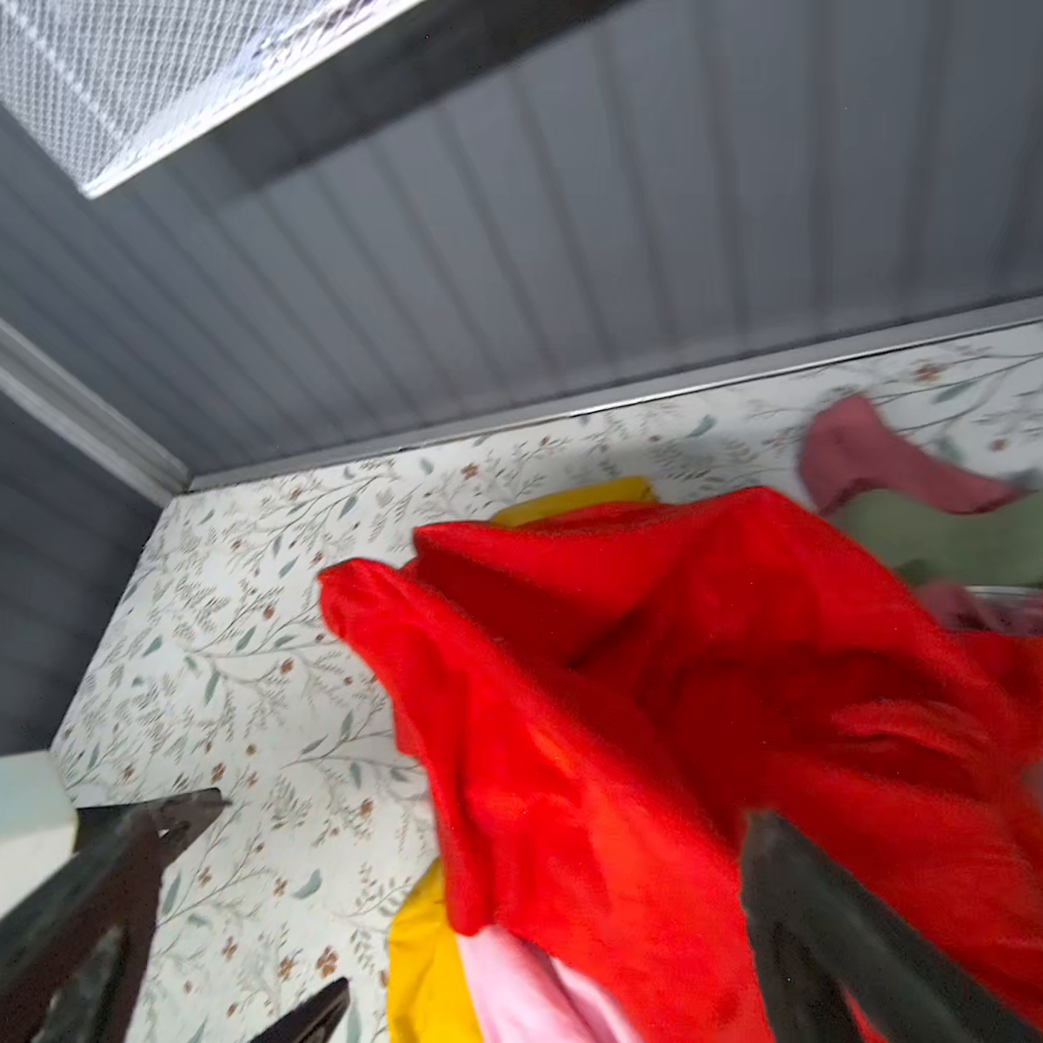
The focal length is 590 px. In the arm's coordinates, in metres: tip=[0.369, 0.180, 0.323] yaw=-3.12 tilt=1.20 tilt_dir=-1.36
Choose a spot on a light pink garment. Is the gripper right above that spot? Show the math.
Light pink garment: pixel (537, 1001)
Where the gripper would land: (648, 936)
Offset right in the picture ~ -0.063 m
Offset up in the picture ~ -0.015 m
Picture right, in the arm's axes = (cos(yaw), sin(yaw)) = (cos(-3.12), sin(-3.12)) = (-1.000, -0.022)
Picture up, in the arm's axes = (-sin(yaw), cos(yaw)) = (0.022, -1.000)
Move = offset right * picture right + offset up * picture up = -0.063 * (-1.000, -0.022) + (-0.015) * (0.022, -1.000) = (0.063, 0.016) m
Target = tip + move = (0.369, 0.180) + (0.063, 0.016) = (0.432, 0.196) m
Distance to move = sqrt(0.063**2 + 0.016**2) = 0.065 m
Lined up (within 0.02 m)? 0.065 >= 0.02, so no
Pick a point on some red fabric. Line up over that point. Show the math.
Red fabric: pixel (641, 671)
Where the gripper would land: (648, 936)
Offset right in the picture ~ 0.013 m
Offset up in the picture ~ 0.099 m
Picture right, in the arm's axes = (cos(yaw), sin(yaw)) = (cos(-3.12), sin(-3.12)) = (-1.000, -0.022)
Picture up, in the arm's axes = (-sin(yaw), cos(yaw)) = (0.022, -1.000)
Move = offset right * picture right + offset up * picture up = 0.013 * (-1.000, -0.022) + 0.099 * (0.022, -1.000) = (-0.011, -0.099) m
Target = tip + move = (0.369, 0.180) + (-0.011, -0.099) = (0.358, 0.081) m
Distance to move = sqrt((-0.011)**2 + (-0.099)**2) = 0.100 m
Lined up already (within 0.02 m)? 0.100 >= 0.02, so no
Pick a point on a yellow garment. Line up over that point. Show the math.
Yellow garment: pixel (444, 1008)
Where the gripper would land: (648, 936)
Offset right in the picture ~ -0.132 m
Offset up in the picture ~ -0.014 m
Picture right, in the arm's axes = (cos(yaw), sin(yaw)) = (cos(-3.12), sin(-3.12)) = (-1.000, -0.022)
Picture up, in the arm's axes = (-sin(yaw), cos(yaw)) = (0.022, -1.000)
Move = offset right * picture right + offset up * picture up = -0.132 * (-1.000, -0.022) + (-0.014) * (0.022, -1.000) = (0.132, 0.017) m
Target = tip + move = (0.369, 0.180) + (0.132, 0.017) = (0.501, 0.197) m
Distance to move = sqrt(0.132**2 + 0.017**2) = 0.133 m
Lined up already (within 0.02 m)? 0.133 >= 0.02, so no
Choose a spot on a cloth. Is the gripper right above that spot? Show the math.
Cloth: pixel (1030, 541)
Where the gripper would land: (648, 936)
Offset right in the picture ~ 0.215 m
Offset up in the picture ~ 0.161 m
Picture right, in the arm's axes = (cos(yaw), sin(yaw)) = (cos(-3.12), sin(-3.12)) = (-1.000, -0.022)
Picture up, in the arm's axes = (-sin(yaw), cos(yaw)) = (0.022, -1.000)
Move = offset right * picture right + offset up * picture up = 0.215 * (-1.000, -0.022) + 0.161 * (0.022, -1.000) = (-0.211, -0.166) m
Target = tip + move = (0.369, 0.180) + (-0.211, -0.166) = (0.158, 0.014) m
Distance to move = sqrt((-0.211)**2 + (-0.166)**2) = 0.268 m
Lined up (within 0.02 m)? 0.268 >= 0.02, so no
